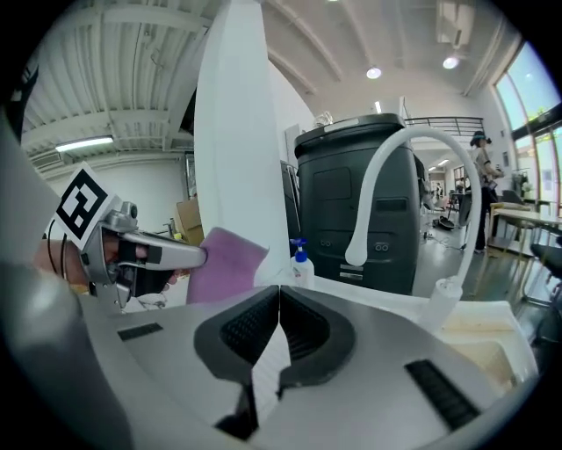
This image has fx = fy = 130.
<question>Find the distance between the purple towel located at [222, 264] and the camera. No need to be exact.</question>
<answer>Looks like 17 centimeters.</answer>
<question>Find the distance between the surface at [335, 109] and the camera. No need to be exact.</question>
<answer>Looks like 414 centimeters.</answer>
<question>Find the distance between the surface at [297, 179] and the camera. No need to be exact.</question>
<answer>Looks like 104 centimeters.</answer>
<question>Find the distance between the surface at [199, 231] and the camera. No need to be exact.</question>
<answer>Looks like 119 centimeters.</answer>
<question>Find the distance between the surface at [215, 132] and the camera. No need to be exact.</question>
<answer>Looks like 27 centimeters.</answer>
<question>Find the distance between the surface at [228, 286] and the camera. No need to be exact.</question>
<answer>Looks like 17 centimeters.</answer>
